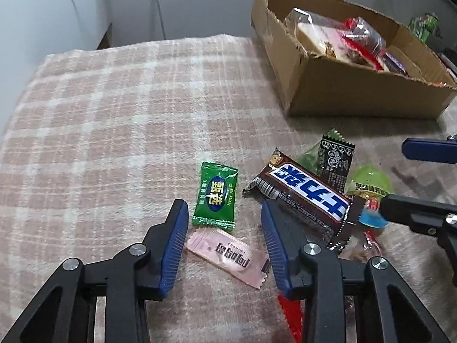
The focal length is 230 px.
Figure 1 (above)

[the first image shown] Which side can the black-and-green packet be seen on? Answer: right
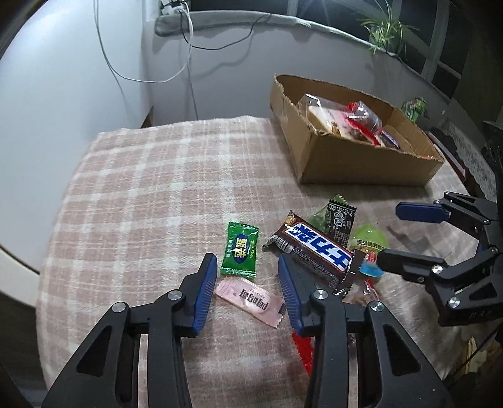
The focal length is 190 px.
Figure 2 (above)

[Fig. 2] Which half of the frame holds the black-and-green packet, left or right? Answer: right
